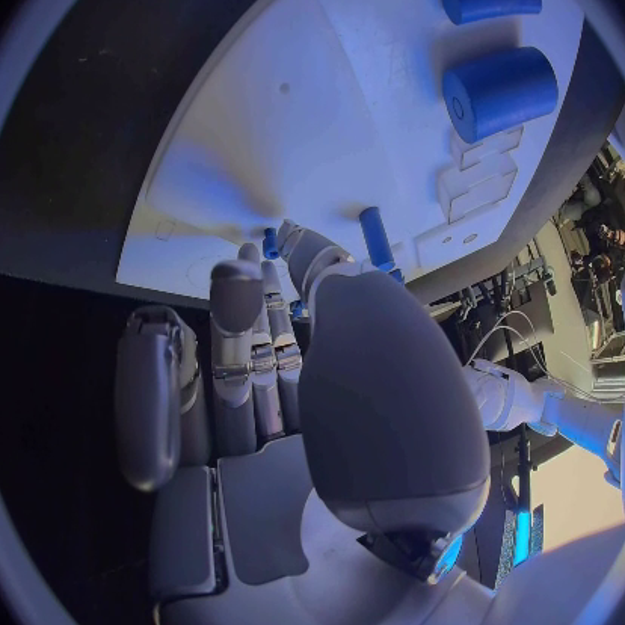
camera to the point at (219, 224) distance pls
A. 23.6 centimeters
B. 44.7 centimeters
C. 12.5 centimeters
C
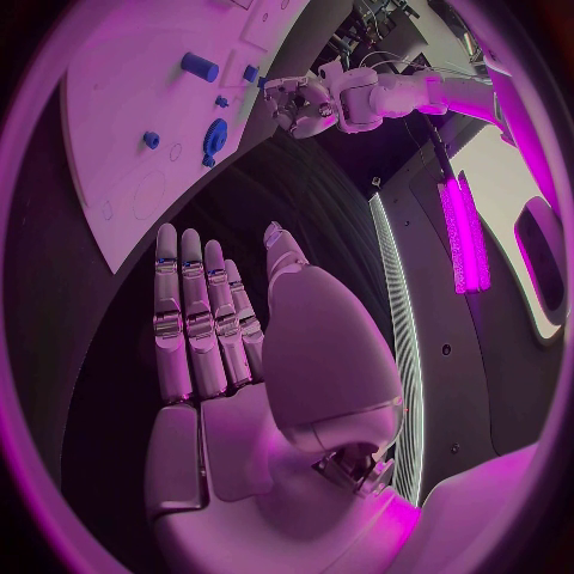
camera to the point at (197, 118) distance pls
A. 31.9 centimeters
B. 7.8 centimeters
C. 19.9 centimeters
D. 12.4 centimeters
C
